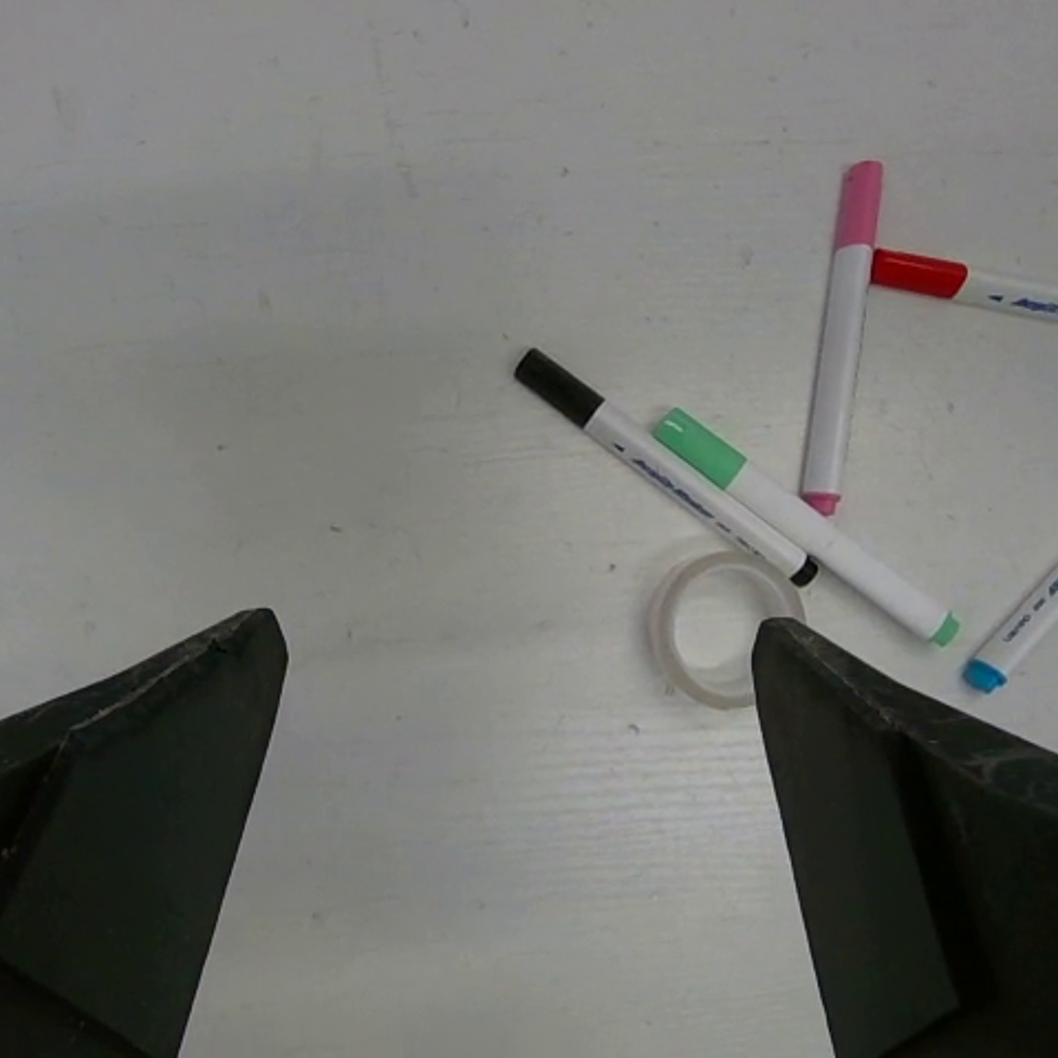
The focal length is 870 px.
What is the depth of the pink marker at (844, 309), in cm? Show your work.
Real size ≈ 12.1 cm
Edge pixels: (818, 509), (865, 161)
Apparent size = sqrt((865 - 818)^2 + (509 - 161)^2) = 351 px
Distance = focal length * real size / apparent size = 870 * 12.1 / 351 = 30.0 cm
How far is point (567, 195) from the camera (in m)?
0.299
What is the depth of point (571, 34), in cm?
30.0
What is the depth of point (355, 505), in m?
0.294
